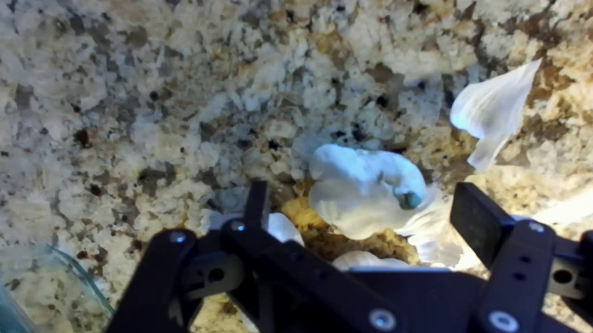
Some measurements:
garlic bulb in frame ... Yes.
